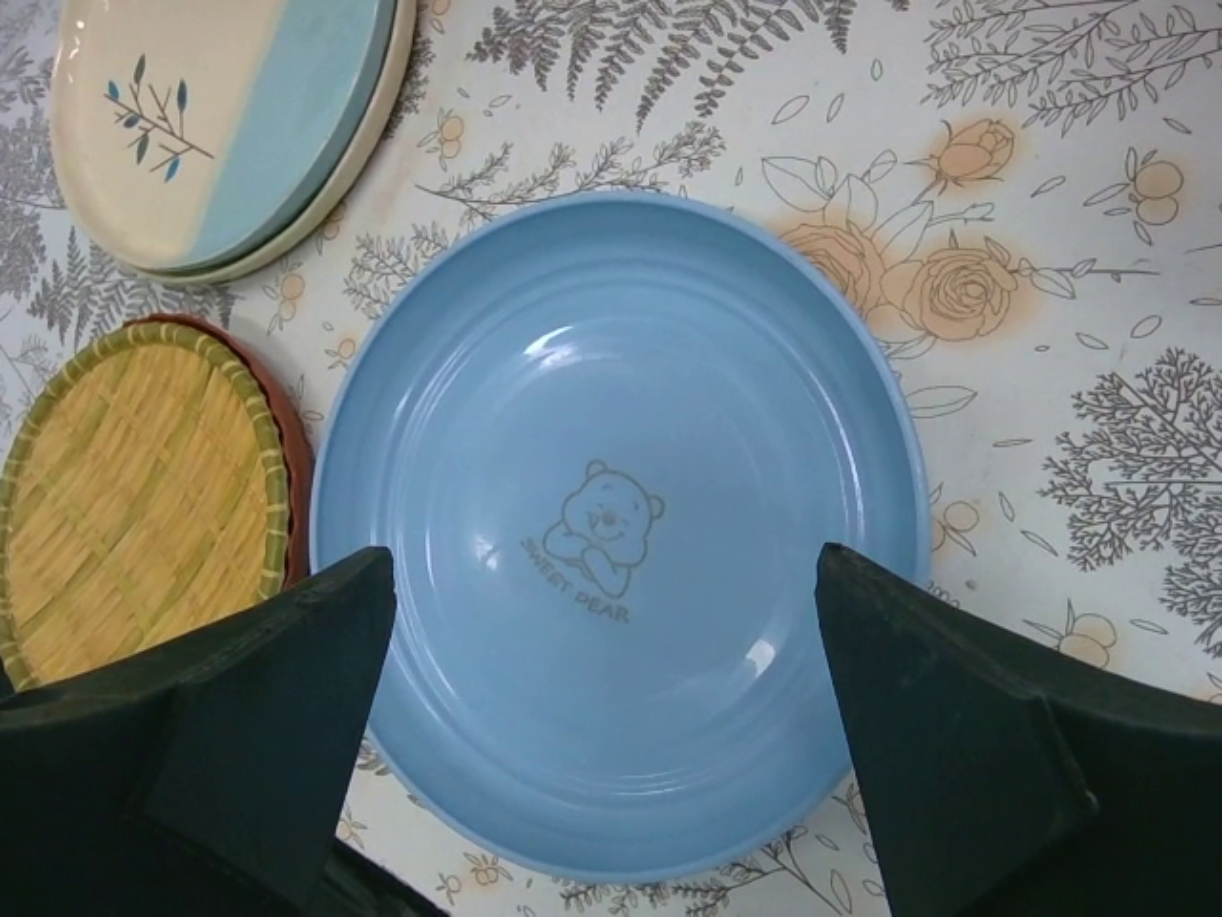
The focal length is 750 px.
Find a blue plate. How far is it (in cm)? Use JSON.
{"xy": [608, 430], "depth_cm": 24.6}
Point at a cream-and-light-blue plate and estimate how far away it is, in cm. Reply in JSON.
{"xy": [205, 115], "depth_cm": 31.6}
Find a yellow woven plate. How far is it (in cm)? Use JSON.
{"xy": [146, 478], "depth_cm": 32.4}
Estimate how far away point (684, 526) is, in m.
0.232
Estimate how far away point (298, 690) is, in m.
0.103
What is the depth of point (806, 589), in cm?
21.4
